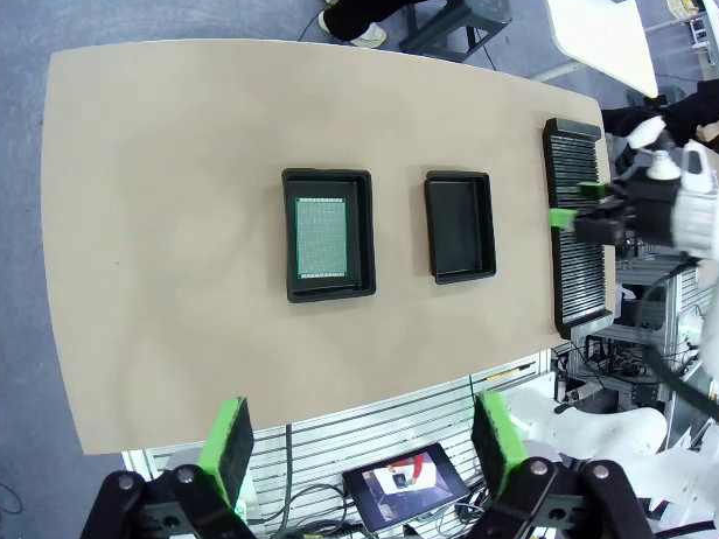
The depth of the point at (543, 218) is 83cm.
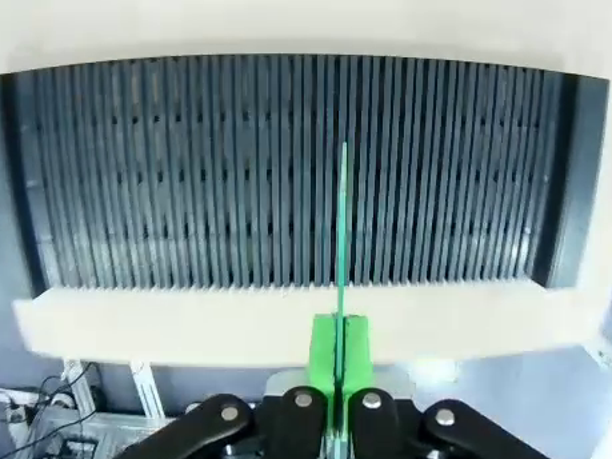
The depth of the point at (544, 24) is 33cm.
